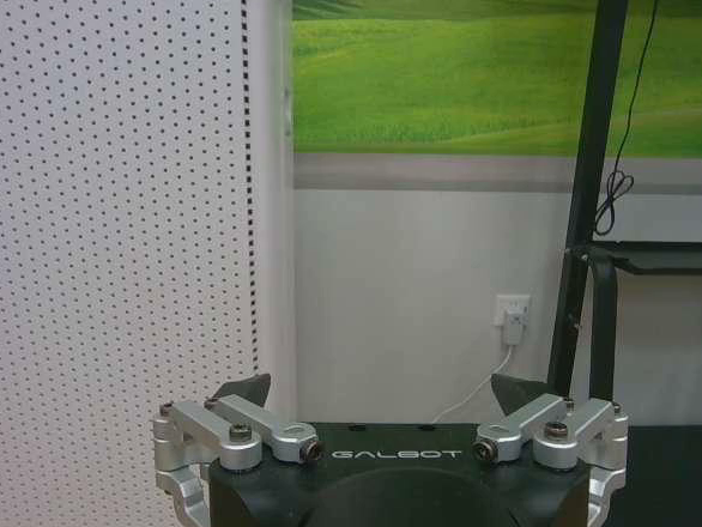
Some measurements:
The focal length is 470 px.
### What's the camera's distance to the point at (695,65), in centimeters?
105.3 centimeters from the camera.

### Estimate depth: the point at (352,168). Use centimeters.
About 112.2 centimeters.

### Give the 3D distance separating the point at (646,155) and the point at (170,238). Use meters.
My estimate is 1.072 meters.

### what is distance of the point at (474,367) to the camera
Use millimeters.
Around 1238 millimeters.

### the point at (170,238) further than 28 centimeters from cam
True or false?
true

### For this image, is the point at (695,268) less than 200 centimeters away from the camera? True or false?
true

